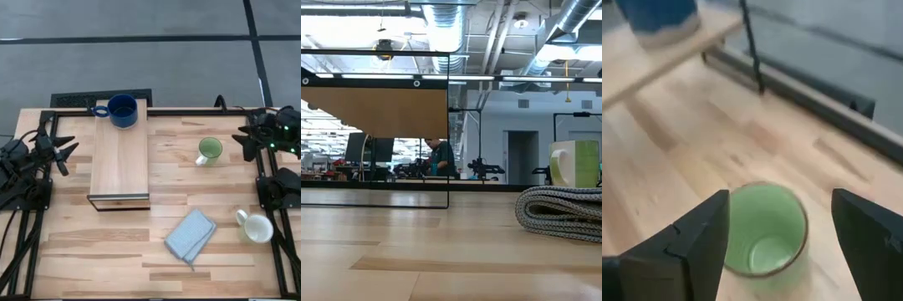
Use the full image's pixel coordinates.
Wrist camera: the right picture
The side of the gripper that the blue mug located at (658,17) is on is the left.
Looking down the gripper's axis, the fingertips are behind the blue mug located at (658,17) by 31.0 centimetres.
